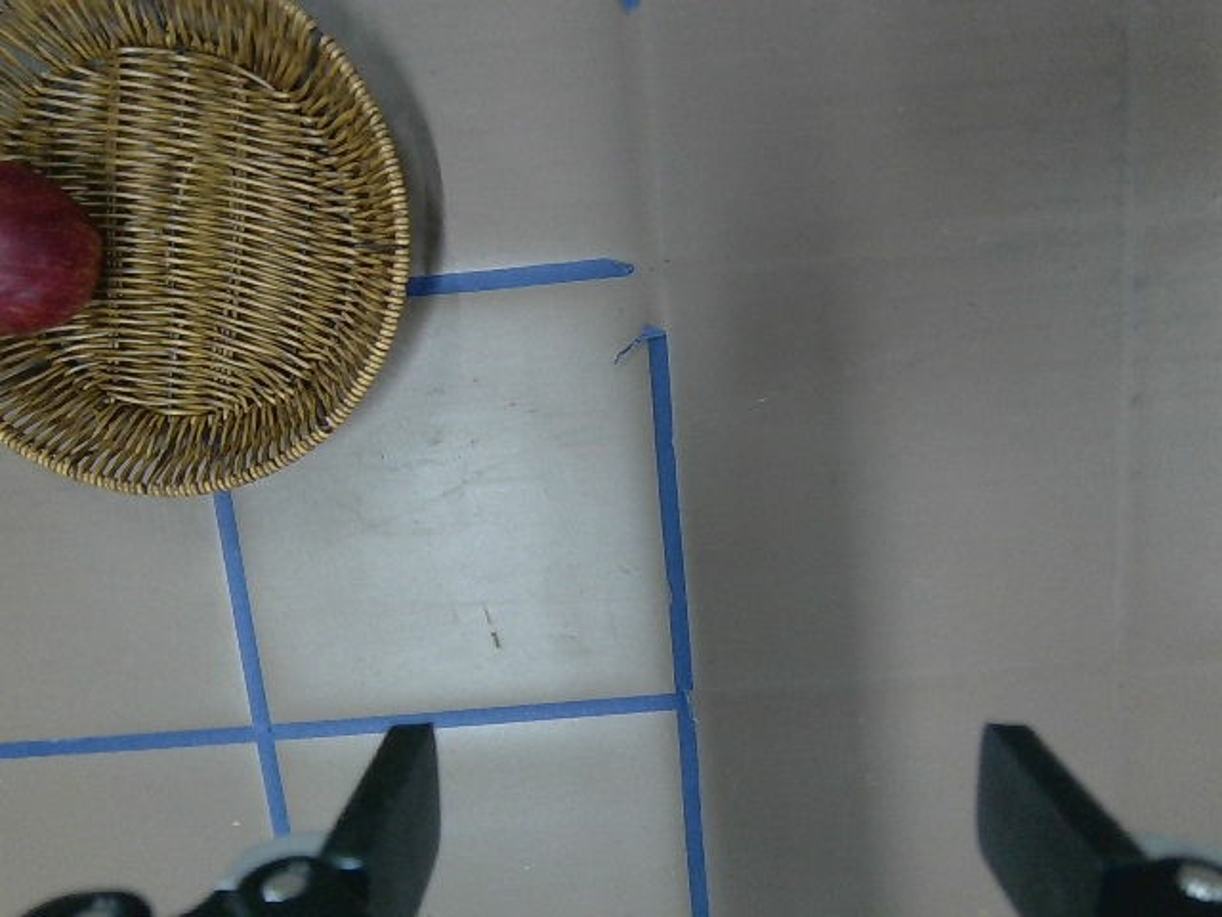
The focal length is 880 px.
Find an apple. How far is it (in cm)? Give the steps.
Location: (48, 237)
Opposite edges: (51, 182), (51, 327)
Size in the image = 327 − 182 = 145 px
Real size ≈ 6.5 cm
Depth = focal length × real size ÷ size in the image = 880 × 6.5 ÷ 145 = 39.4 cm
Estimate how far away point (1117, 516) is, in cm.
46.7
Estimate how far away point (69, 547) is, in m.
0.476
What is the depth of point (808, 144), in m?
0.436
